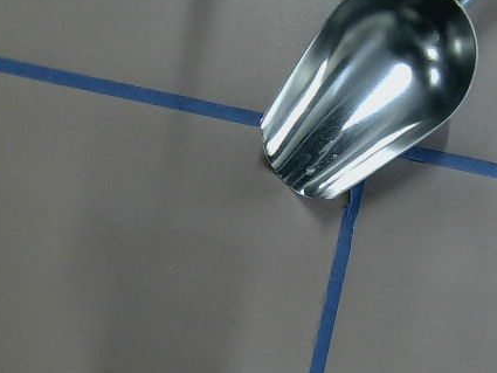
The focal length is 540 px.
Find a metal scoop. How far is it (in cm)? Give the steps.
Position in the image: (385, 71)
Opposite edges: (317, 36), (441, 123)
Size in the image = √((441 - 317)² + (123 - 36)²) = 151 px
Actual size ≈ 9.4 cm
Distance from the camera = focal length × actual size / size in the image = 540 × 9.4 / 151 = 33.6 cm
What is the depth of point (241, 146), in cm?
37.0
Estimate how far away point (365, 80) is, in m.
0.346
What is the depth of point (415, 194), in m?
0.369
